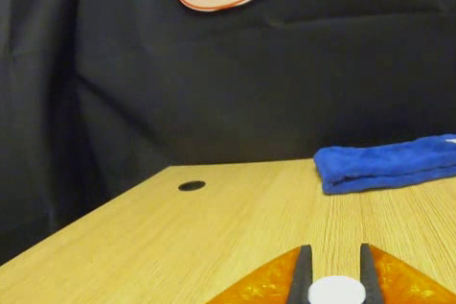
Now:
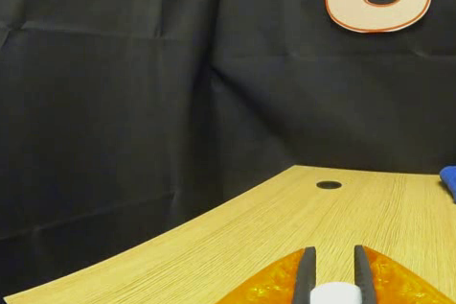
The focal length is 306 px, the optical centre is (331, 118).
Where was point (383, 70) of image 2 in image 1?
[234, 49]
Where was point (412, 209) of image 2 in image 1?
[270, 207]
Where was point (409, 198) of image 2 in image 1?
[273, 194]
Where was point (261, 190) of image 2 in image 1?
[122, 200]
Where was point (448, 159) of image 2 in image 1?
[328, 139]
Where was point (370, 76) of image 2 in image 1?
[221, 58]
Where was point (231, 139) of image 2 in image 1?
[105, 147]
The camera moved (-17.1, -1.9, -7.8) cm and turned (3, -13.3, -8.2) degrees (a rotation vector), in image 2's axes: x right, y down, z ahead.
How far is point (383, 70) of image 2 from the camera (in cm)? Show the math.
In image 1: (234, 49)
Lens distortion: too large to triangulate
Depth ≈ 76.2 cm
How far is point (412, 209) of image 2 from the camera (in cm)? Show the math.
In image 1: (270, 207)
Lens distortion: too large to triangulate
Depth ≈ 56.2 cm
